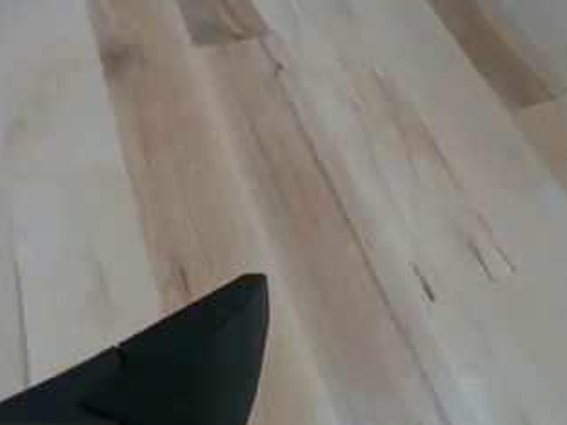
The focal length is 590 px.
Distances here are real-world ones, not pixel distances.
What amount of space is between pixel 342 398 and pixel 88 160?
0.141 metres

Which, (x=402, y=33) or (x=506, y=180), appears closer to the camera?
(x=506, y=180)

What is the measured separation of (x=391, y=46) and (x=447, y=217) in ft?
0.352

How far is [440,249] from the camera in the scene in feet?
0.759

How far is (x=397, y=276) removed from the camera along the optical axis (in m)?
0.225

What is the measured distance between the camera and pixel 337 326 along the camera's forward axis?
213 mm

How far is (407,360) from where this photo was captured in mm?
206

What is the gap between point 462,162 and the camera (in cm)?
25.7

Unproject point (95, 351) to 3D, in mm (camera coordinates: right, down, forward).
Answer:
(-61, 46, 210)

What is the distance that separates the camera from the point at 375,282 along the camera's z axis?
0.223 metres

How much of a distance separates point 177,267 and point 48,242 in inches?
1.91

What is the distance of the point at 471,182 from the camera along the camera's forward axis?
0.250 metres

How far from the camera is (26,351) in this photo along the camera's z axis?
0.210m

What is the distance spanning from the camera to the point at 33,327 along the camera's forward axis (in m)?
0.215

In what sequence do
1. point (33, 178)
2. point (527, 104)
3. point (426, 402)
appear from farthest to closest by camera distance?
1. point (527, 104)
2. point (33, 178)
3. point (426, 402)

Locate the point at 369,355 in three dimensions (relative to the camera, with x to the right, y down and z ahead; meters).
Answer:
(0.031, 0.050, 0.207)

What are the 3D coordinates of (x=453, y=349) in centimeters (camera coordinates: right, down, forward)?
(6.1, 4.9, 20.7)

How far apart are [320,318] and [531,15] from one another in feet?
0.731

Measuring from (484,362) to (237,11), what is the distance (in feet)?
0.702

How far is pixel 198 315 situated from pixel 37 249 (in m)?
0.162

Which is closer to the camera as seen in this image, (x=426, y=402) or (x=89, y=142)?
(x=426, y=402)

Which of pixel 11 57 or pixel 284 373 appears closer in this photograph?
pixel 284 373

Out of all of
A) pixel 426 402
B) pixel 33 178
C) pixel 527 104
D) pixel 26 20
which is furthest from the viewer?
pixel 26 20
